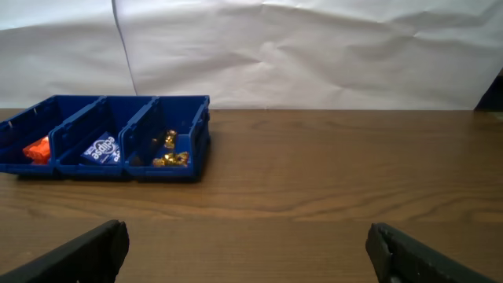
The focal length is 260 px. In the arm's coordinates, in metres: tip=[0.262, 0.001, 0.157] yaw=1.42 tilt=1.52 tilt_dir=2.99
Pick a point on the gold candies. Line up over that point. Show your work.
Gold candies: pixel (170, 156)
Where the gripper would land: below the picture
Offset right in the picture ≈ -0.136 m
Offset up in the picture ≈ 0.274 m
Picture right, in the arm's axes = (cos(yaw), sin(yaw)) = (cos(1.42), sin(1.42)) = (0.150, 0.989)
Picture up, in the arm's axes = (-sin(yaw), cos(yaw)) = (-0.989, 0.150)
Move = offset right * picture right + offset up * picture up = -0.136 * (0.150, 0.989) + 0.274 * (-0.989, 0.150) = (-0.291, -0.093) m
Goal = tip + move = (0.262, 0.001) + (-0.291, -0.093) = (-0.029, -0.092) m
Distance to move = sqrt((-0.291)^2 + (-0.093)^2) = 0.305 m
Lined up already (within 0.02 m)? 0.305 >= 0.02, so no
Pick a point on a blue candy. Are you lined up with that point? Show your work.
Blue candy: pixel (100, 147)
Where the gripper would land: below the picture
Offset right in the picture ≈ -0.250 m
Offset up in the picture ≈ 0.278 m
Picture right, in the arm's axes = (cos(yaw), sin(yaw)) = (cos(1.42), sin(1.42)) = (0.150, 0.989)
Picture up, in the arm's axes = (-sin(yaw), cos(yaw)) = (-0.989, 0.150)
Move = offset right * picture right + offset up * picture up = -0.250 * (0.150, 0.989) + 0.278 * (-0.989, 0.150) = (-0.312, -0.206) m
Goal = tip + move = (0.262, 0.001) + (-0.312, -0.206) = (-0.050, -0.205) m
Distance to move = sqrt((-0.312)^2 + (-0.206)^2) = 0.374 m
Lined up (within 0.02 m)? 0.374 >= 0.02, so no
